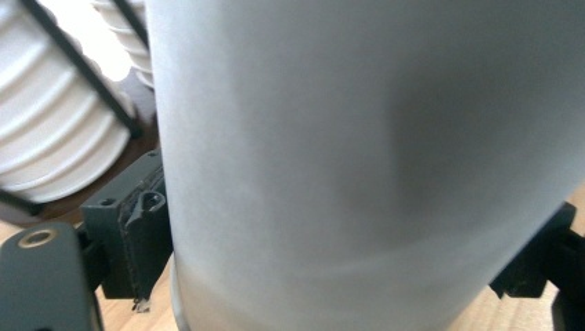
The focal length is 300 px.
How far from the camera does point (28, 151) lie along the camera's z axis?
0.440 feet

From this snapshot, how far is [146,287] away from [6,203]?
0.415ft

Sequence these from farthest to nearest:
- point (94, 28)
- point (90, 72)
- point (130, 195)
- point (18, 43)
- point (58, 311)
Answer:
1. point (94, 28)
2. point (90, 72)
3. point (18, 43)
4. point (130, 195)
5. point (58, 311)

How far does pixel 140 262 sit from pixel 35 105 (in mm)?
105

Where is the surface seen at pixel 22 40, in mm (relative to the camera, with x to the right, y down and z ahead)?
(-108, -50, 119)

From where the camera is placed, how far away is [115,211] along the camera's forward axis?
0.066m

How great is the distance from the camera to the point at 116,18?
152 mm

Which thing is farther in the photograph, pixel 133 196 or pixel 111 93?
pixel 111 93

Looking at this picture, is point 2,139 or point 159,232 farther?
point 2,139

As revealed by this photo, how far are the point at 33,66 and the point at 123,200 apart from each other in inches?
3.95

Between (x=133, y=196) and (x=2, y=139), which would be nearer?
(x=133, y=196)

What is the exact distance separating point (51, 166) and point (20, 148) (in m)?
0.015

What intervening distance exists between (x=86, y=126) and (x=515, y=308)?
206 mm

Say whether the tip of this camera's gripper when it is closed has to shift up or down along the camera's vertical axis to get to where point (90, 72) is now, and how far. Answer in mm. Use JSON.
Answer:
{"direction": "up", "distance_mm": 40}

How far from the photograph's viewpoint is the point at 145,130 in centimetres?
18.1

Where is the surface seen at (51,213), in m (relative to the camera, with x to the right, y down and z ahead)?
(-0.126, 0.025, 0.156)

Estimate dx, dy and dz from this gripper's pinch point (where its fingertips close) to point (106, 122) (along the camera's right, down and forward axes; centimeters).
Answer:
(-10.4, -1.9, 5.1)

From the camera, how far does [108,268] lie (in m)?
0.069

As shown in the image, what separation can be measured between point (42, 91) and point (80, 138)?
1.07 inches

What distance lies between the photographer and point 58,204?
15.8 cm

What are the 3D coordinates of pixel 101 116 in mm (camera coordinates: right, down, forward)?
(-100, -26, 156)

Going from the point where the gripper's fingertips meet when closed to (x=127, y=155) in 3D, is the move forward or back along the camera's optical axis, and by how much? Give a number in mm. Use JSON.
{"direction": "forward", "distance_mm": 64}

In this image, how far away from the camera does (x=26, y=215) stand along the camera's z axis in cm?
15.7

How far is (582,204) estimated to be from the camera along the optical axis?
0.423 feet

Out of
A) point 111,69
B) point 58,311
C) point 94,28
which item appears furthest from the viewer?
point 94,28

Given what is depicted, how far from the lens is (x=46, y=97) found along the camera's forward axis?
0.427ft

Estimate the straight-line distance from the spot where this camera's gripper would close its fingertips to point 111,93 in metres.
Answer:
0.114
